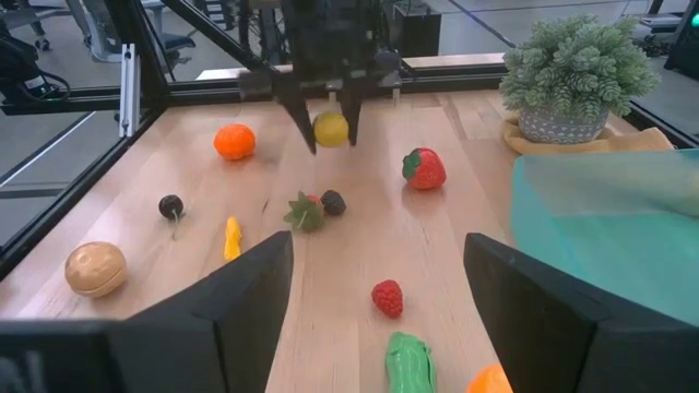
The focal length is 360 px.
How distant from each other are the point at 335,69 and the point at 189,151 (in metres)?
0.251

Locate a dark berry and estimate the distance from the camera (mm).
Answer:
(332,202), 361 mm

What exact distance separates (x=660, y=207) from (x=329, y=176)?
340mm

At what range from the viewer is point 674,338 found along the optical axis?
0.154ft

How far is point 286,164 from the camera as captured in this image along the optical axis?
1.490 feet

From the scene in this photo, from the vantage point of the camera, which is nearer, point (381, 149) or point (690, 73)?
point (381, 149)

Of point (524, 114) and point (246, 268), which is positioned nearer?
point (246, 268)

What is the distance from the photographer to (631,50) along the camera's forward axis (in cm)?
35.2

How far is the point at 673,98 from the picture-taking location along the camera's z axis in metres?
2.544

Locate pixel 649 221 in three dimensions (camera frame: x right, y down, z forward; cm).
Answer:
(28.9, 2.5, 33.6)

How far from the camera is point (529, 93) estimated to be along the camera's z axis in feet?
1.261

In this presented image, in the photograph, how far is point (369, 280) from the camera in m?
0.302

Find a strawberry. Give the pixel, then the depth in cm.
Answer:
(425, 169), 37.5 cm

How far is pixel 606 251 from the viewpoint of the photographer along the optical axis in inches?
12.26

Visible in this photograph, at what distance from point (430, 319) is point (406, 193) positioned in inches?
6.15

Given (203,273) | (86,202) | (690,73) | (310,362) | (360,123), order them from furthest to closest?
(690,73)
(360,123)
(86,202)
(203,273)
(310,362)

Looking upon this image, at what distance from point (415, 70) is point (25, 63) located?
0.654m

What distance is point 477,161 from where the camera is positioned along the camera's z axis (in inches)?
17.12

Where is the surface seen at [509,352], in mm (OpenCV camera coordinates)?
(38, 37, 83)
